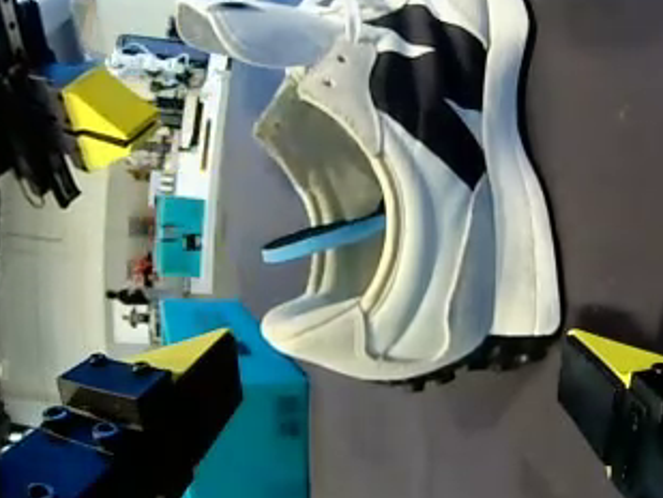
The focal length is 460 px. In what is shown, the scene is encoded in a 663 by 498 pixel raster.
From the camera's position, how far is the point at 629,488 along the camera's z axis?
0.208ft

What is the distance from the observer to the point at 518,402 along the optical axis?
21.0cm

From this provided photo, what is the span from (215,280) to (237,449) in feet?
2.049

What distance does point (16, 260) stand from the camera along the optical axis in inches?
241.05

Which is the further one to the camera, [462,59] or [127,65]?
[127,65]

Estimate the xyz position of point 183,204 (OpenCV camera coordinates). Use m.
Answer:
(-0.533, -0.141, 1.567)

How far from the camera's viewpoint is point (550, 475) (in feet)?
0.609

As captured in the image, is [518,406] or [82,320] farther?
[82,320]

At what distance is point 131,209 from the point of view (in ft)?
23.284

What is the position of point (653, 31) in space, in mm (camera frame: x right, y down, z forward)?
(130, -85, 135)

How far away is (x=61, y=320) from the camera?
6561 millimetres

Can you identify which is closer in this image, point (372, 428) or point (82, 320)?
point (372, 428)

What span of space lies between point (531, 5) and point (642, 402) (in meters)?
0.213

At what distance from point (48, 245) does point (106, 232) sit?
107.1cm

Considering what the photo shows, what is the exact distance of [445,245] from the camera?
0.175 m

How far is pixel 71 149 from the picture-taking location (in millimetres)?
192

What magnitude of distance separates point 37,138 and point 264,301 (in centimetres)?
45.1
